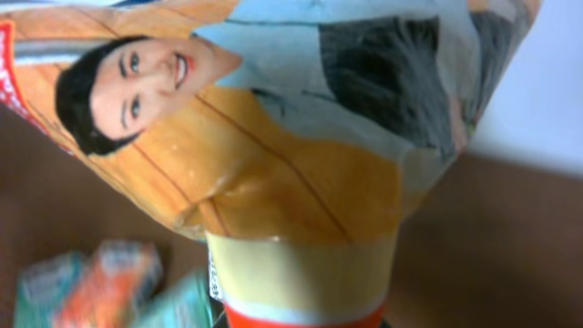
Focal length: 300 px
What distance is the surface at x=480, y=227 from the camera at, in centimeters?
The depth is 27.2 centimeters.

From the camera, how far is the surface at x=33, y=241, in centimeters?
Approximately 31.2 centimeters.

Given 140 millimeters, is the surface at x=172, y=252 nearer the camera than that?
no

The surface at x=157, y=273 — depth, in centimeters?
I'd say 26.6 centimeters.

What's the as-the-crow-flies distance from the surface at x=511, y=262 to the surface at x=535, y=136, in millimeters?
Best guess: 117 millimeters.

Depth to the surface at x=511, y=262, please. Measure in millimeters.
Estimated at 255 millimeters.

